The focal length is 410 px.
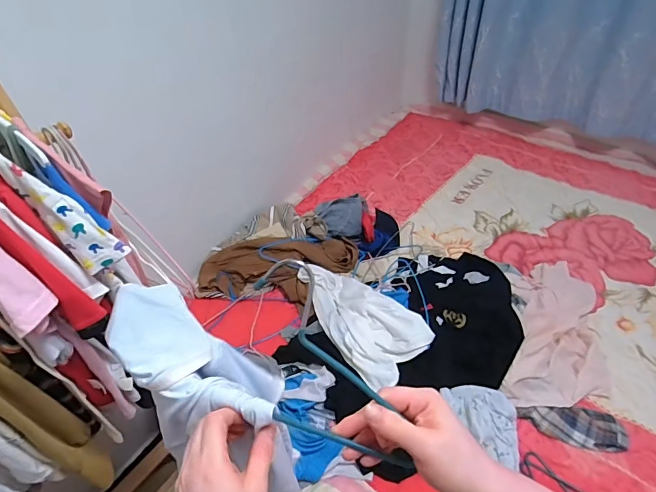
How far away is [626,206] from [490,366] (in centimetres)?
91.1

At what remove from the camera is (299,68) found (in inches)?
69.20

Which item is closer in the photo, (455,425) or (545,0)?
(455,425)

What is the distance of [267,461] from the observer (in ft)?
1.201

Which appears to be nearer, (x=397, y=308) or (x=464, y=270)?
(x=397, y=308)

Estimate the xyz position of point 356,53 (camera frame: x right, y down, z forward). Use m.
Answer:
(0.133, -0.907, 1.931)

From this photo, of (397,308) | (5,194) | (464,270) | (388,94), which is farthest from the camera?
(388,94)

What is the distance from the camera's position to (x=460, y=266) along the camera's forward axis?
4.274 ft

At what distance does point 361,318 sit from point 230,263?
47.7 cm

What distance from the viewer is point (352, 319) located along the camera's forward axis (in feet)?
3.563

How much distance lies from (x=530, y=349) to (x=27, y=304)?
3.574 ft

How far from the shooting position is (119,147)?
134.1 centimetres

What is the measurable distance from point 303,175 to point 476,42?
35.61 inches

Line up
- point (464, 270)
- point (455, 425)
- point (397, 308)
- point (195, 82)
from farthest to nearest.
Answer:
point (195, 82) → point (464, 270) → point (397, 308) → point (455, 425)

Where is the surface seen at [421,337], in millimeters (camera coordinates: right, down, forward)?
(231, 226, 1014)

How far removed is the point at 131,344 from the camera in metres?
0.385

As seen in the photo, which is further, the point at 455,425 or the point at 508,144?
the point at 508,144

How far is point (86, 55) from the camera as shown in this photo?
1.226 metres

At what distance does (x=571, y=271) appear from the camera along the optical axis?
4.487ft

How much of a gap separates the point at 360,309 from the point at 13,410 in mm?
770

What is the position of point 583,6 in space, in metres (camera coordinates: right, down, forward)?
(0.901, -0.846, 1.450)

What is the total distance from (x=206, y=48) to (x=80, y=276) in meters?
1.234

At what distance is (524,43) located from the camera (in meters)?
1.620
